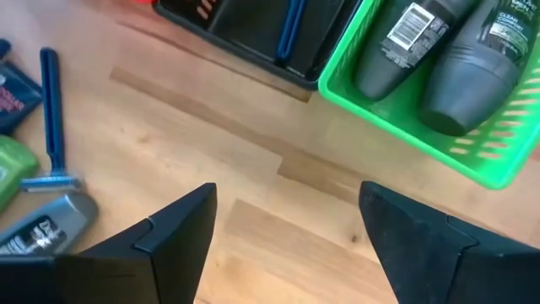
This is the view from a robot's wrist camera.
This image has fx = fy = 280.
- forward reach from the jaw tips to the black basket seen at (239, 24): 131 mm
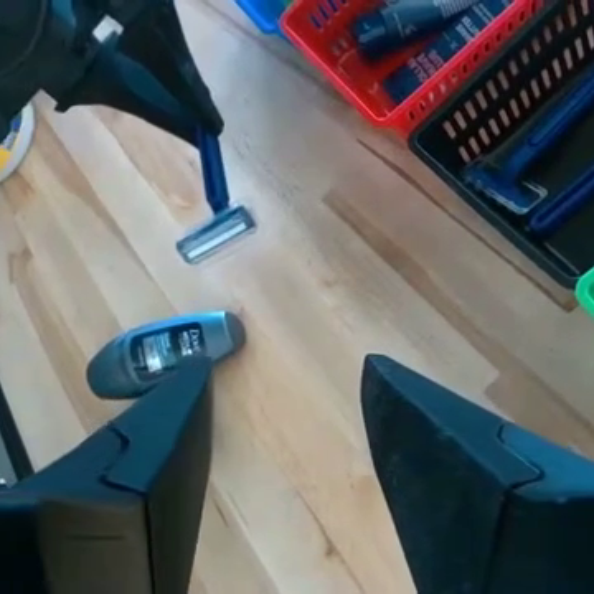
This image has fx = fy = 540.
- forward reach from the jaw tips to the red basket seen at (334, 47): 287 mm
